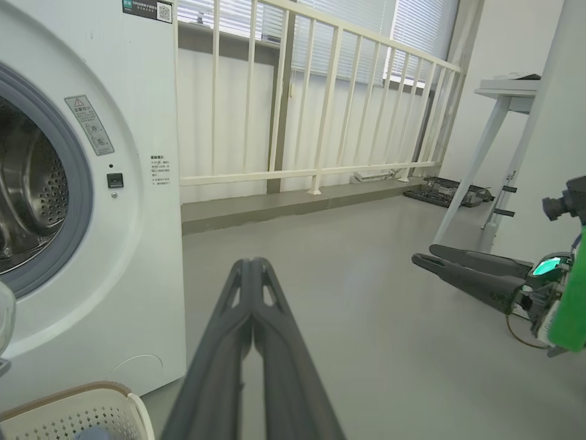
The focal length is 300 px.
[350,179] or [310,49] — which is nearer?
[310,49]

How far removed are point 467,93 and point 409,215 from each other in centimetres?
118.9

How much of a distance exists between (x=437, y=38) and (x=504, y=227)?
5.717ft

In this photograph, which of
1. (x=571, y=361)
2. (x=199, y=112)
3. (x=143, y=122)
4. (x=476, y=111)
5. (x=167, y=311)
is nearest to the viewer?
(x=143, y=122)

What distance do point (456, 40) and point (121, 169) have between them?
280.1cm

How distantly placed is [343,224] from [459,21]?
6.326 feet

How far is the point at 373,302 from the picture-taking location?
1041 millimetres

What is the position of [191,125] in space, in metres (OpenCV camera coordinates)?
(-0.476, -0.441, 1.359)

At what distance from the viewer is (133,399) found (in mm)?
436

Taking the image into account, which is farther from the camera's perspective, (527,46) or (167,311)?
(527,46)

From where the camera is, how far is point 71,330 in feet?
1.414

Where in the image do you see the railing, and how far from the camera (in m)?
(322, 103), 1.716 m

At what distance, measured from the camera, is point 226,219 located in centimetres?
153.9

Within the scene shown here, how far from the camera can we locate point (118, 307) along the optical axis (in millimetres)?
472

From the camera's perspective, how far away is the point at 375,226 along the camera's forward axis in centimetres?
172.8

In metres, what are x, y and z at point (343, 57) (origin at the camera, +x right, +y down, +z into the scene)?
(0.269, -0.872, 1.631)

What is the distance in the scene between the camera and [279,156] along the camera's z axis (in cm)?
173.1

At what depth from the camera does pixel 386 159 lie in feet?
7.336
